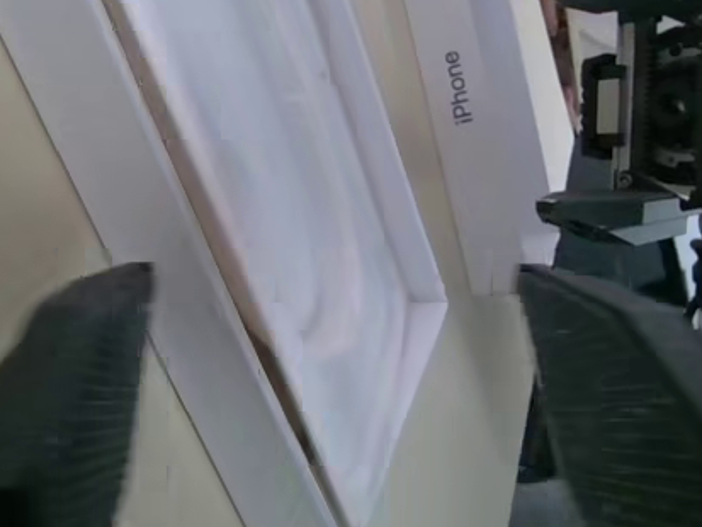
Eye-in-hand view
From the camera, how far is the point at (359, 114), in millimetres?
221 mm
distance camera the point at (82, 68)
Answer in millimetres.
99 mm
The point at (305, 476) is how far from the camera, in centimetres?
13.2 cm
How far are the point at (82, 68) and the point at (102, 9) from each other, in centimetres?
1.0 cm
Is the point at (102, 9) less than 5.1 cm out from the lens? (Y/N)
N
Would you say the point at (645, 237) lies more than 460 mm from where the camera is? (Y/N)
N
